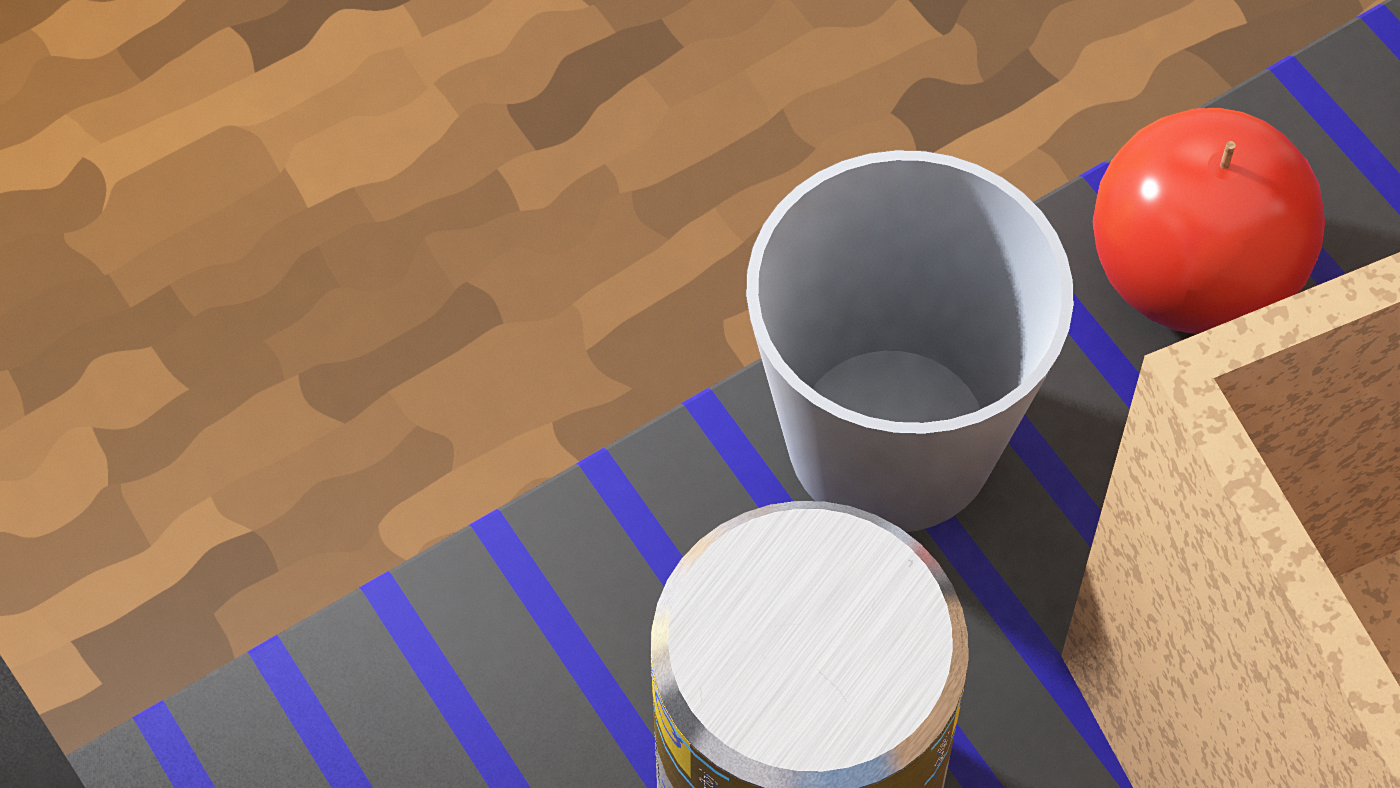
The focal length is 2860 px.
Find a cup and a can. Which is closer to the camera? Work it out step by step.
Cup: pixel (905, 328), depth ≈ 80.9 cm
Can: pixel (807, 656), depth ≈ 65.9 cm
Comparison: 65.9 < 80.9
Answer: can
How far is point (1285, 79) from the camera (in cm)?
86.6
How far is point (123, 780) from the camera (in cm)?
76.2
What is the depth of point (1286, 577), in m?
0.602
